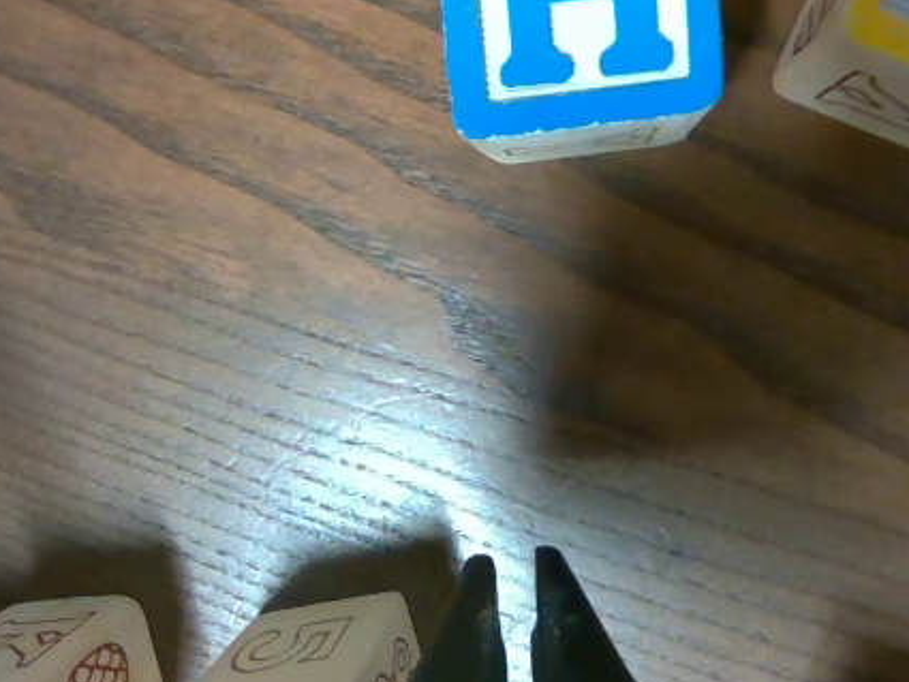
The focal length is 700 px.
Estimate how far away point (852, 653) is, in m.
0.114
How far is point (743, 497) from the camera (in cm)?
11.2
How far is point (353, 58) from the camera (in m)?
0.109
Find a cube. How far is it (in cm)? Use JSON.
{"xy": [580, 52], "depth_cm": 7.6}
